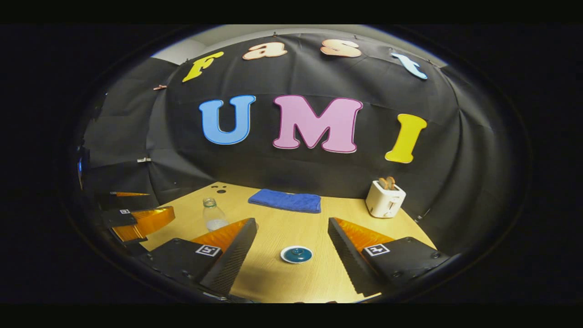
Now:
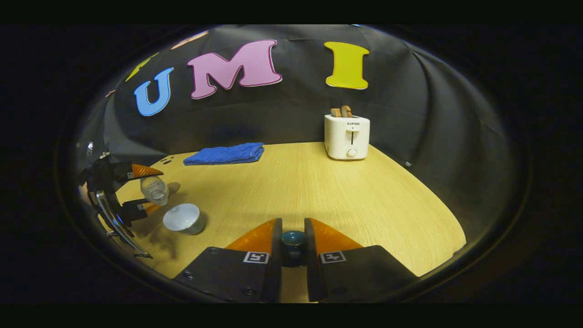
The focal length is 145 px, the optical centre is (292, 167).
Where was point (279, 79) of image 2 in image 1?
[354, 150]
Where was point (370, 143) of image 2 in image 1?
[400, 207]
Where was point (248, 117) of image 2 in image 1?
[315, 173]
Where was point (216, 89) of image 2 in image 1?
[299, 144]
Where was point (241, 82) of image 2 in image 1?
[324, 145]
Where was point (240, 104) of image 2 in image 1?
[312, 161]
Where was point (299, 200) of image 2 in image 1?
hidden
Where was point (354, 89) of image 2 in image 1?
[401, 163]
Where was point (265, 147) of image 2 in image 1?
[321, 200]
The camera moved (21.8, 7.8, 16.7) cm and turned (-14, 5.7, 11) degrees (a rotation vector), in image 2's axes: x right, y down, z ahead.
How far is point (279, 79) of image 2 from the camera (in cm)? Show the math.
In image 1: (354, 150)
Lens distortion: too large to triangulate
Estimated depth ≈ 45.0 cm
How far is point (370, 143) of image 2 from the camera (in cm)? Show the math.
In image 1: (400, 207)
Lens distortion: too large to triangulate
Estimated depth ≈ 61.8 cm
